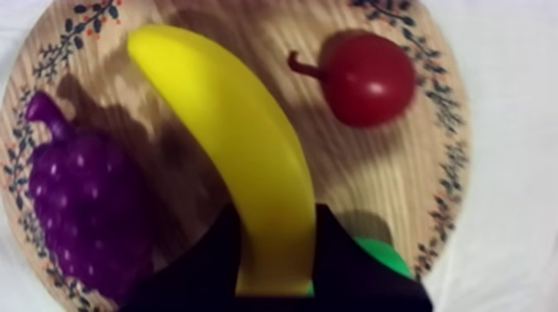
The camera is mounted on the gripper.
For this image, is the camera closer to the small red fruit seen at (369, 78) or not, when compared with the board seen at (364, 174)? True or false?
true

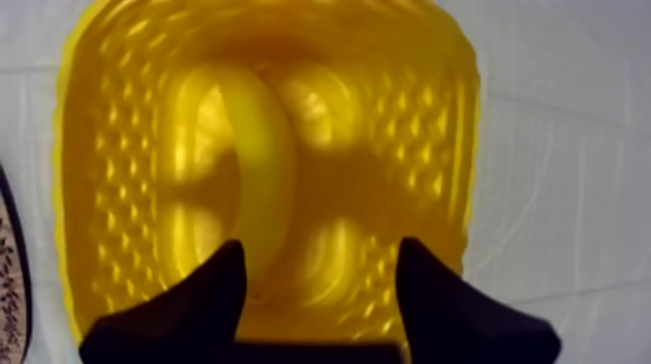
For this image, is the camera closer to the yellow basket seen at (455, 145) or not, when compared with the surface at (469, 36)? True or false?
true

